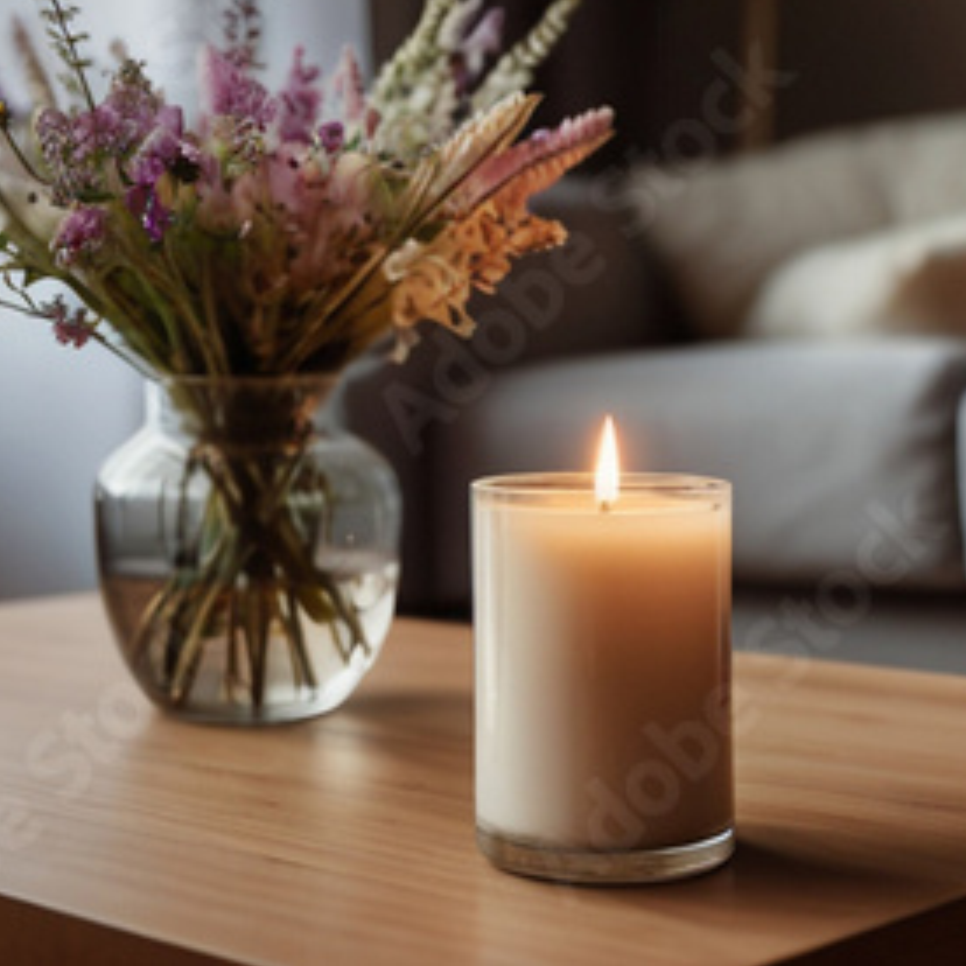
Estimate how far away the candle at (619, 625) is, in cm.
66.9
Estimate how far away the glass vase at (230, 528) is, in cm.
94.2
